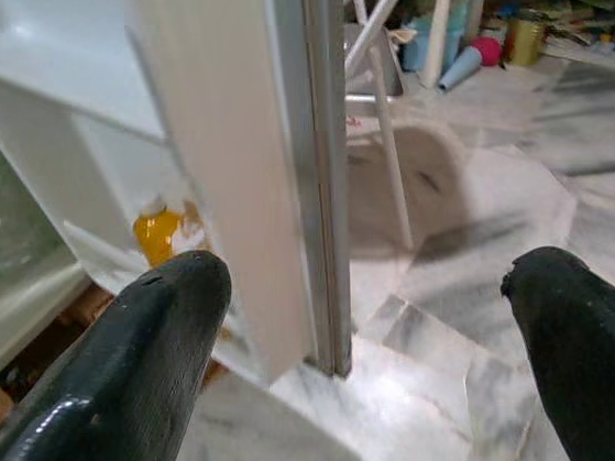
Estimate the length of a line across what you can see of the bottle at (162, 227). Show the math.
Actual span ≈ 5.8 cm
Edge pixels: (138, 242), (180, 216)
Apparent span = sqrt((180 - 138)^2 + (242 - 216)^2) = 49 px
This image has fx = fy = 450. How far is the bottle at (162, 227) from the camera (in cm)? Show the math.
Depth = focal length * actual span / apparent span = 450 * 5.8 / 49 = 53.3 cm
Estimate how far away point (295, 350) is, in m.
0.57
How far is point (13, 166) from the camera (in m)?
0.54
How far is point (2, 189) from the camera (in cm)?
54.4
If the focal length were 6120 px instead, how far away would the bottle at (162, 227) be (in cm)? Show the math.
Depth = focal length * actual span / apparent span = 6120 * 5.8 / 49 = 724.4 cm
